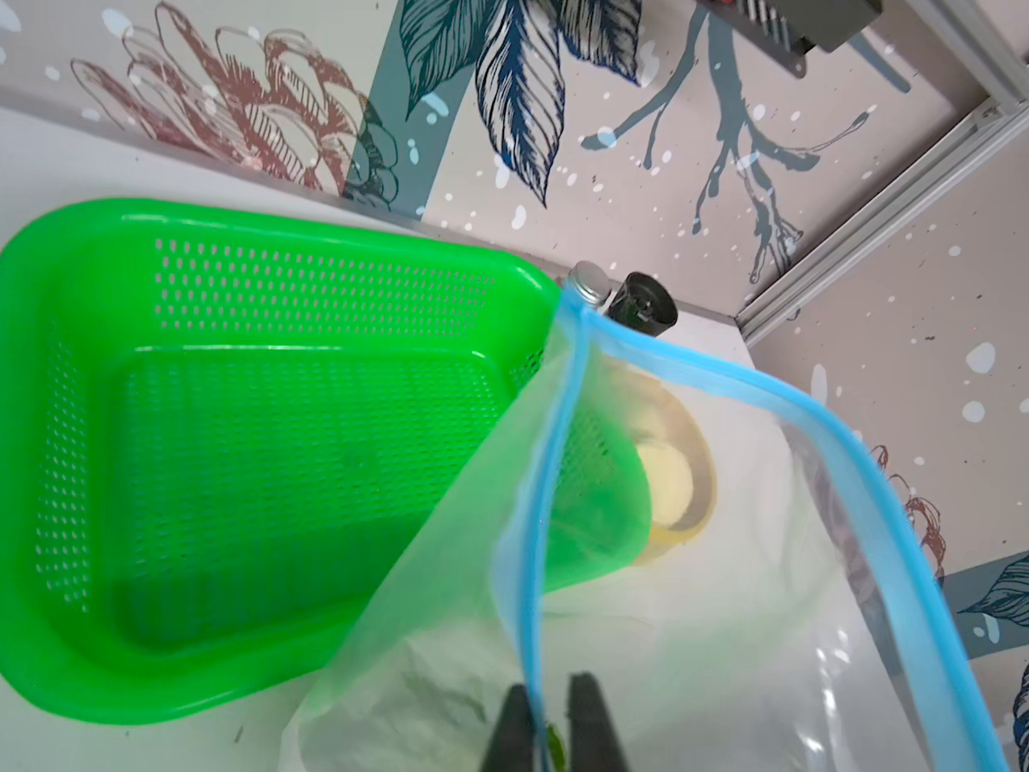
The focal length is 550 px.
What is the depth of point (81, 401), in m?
0.318
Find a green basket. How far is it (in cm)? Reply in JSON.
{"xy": [251, 386], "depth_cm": 39.8}
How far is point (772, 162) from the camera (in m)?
0.710
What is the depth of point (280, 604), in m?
0.341
